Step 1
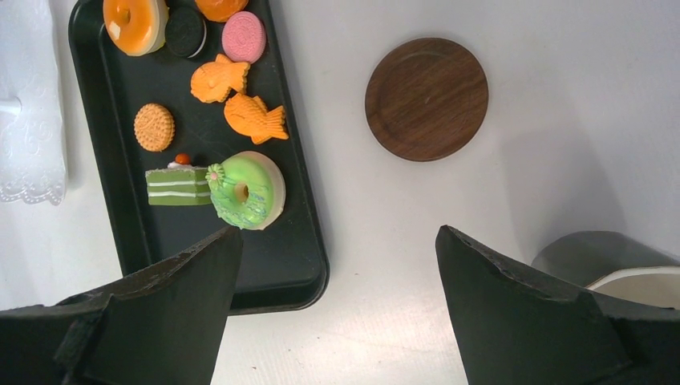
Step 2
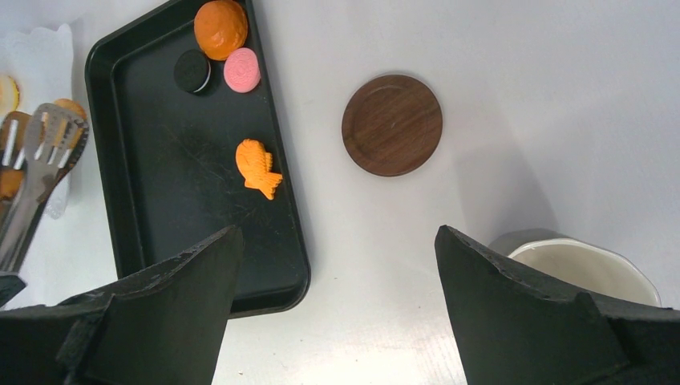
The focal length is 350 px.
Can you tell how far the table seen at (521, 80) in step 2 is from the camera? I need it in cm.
Looking through the camera, the table seen at (521, 80) in step 2 is about 27.2 cm away.
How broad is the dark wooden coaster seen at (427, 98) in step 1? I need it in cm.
To fit around the dark wooden coaster seen at (427, 98) in step 1, the fingers should spread 8.9 cm.
